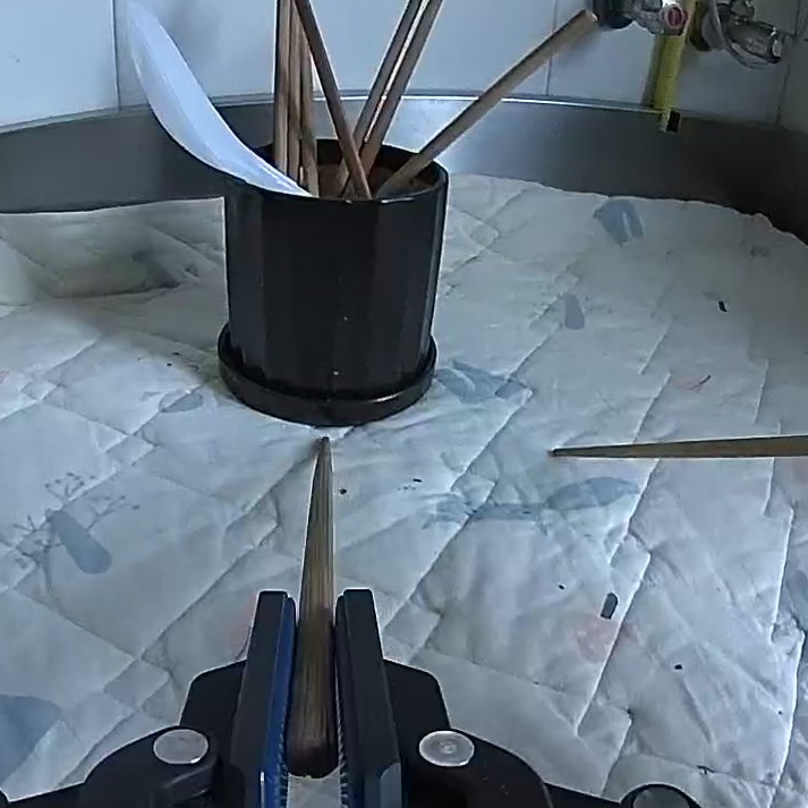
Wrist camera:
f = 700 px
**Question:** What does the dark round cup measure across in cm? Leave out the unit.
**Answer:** 9.6

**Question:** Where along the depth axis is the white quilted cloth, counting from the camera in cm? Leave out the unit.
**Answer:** 26.6

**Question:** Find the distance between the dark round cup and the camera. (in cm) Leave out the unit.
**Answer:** 28.9

